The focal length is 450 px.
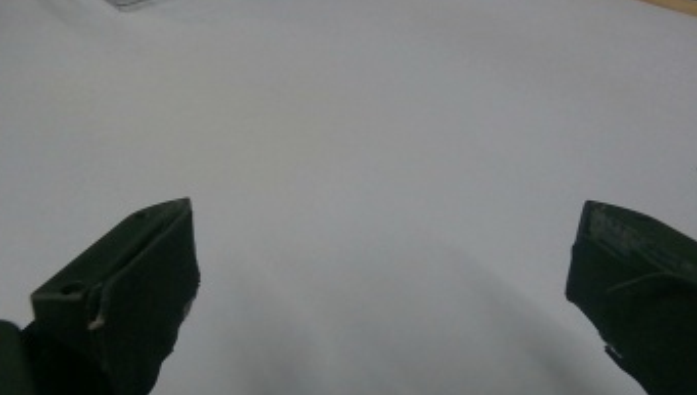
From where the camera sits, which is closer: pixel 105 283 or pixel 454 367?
pixel 105 283

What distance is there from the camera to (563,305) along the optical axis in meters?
0.163

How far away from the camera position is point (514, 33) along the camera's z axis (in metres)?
0.313

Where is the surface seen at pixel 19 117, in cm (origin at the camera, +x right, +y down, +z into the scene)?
(-18.6, -4.5, 24.4)

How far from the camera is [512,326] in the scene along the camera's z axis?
0.516 feet

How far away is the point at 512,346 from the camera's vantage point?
0.152 m

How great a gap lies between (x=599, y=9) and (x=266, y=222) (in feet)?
1.022

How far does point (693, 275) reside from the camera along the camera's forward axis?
0.213ft

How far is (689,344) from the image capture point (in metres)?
0.065

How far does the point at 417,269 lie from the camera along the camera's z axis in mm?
174

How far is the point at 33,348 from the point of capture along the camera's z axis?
63 millimetres

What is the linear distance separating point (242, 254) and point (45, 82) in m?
0.195

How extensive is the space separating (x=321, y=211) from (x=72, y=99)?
0.175 meters

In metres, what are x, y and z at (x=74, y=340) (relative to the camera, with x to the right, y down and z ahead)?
(-0.040, 0.021, 0.063)

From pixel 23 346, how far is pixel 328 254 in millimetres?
124

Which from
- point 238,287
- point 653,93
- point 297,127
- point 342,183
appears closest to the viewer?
point 238,287

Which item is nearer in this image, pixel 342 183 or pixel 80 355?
pixel 80 355

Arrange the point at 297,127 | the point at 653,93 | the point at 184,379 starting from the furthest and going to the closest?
the point at 653,93 → the point at 297,127 → the point at 184,379

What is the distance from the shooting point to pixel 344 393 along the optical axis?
141 millimetres

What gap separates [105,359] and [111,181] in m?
0.166

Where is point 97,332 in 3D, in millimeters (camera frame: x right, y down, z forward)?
(-36, 19, 62)

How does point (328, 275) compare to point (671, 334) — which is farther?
point (328, 275)

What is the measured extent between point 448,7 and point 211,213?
10.04 inches
